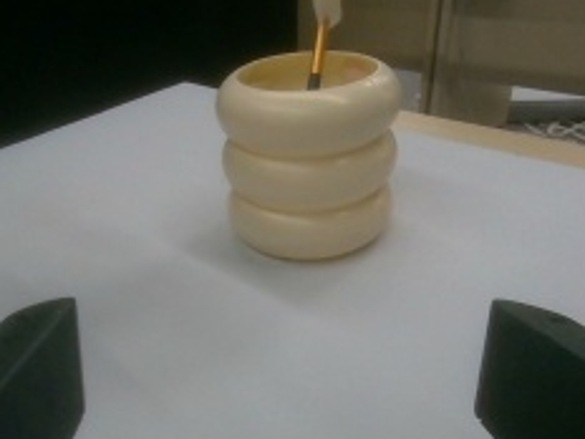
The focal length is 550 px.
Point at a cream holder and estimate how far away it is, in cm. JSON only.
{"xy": [308, 152], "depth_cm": 28.3}
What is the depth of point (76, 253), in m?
0.358
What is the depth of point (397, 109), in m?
0.289
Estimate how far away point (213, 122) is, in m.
0.535
